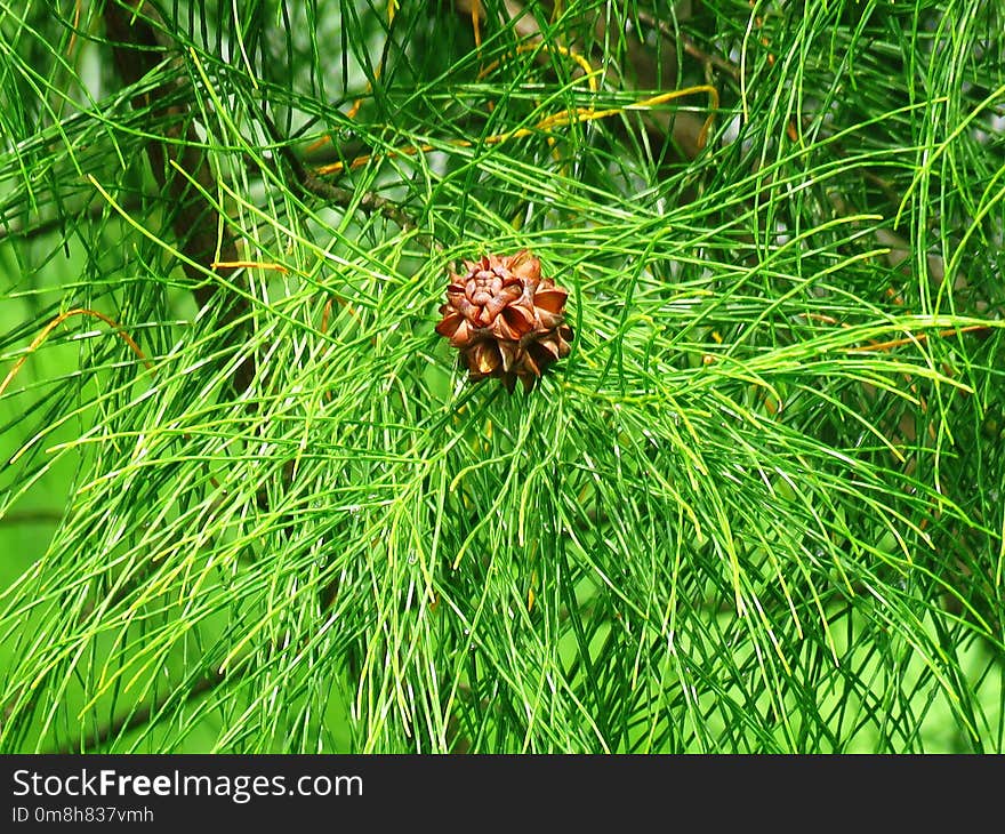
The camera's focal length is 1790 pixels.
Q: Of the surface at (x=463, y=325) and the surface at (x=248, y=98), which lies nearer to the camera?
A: the surface at (x=463, y=325)
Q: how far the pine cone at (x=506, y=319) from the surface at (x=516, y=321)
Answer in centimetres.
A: about 0.2 centimeters
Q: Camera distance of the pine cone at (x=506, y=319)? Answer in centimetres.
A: about 28.0 centimeters
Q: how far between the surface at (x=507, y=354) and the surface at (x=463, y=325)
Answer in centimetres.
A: about 0.8 centimeters
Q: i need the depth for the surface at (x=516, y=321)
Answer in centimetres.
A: about 28.1 centimeters
